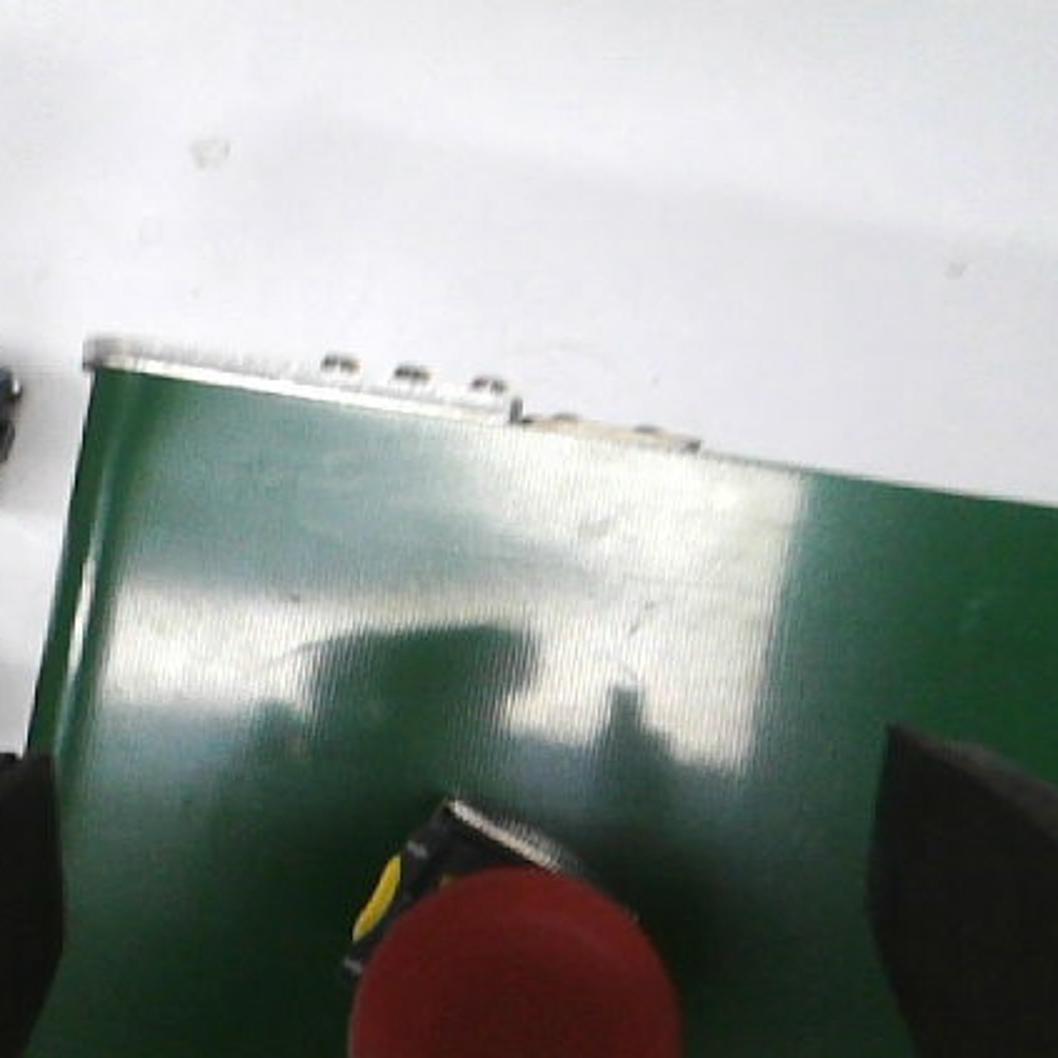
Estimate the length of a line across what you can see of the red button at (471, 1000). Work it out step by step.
True span ≈ 3.9 cm
Edges: (351, 1000), (676, 1000)
Apparent span = 676 - 351 = 325 px
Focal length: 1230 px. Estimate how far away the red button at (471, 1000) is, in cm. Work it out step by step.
Depth = focal length · true span / apparent span = 1230 · 3.9 / 325 = 14.8 cm
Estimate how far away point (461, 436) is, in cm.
22.0
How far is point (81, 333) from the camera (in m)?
0.29
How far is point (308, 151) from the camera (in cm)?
29.7
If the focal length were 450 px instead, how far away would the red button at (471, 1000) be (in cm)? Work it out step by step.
Depth = focal length · true span / apparent span = 450 · 3.9 / 325 = 5.4 cm
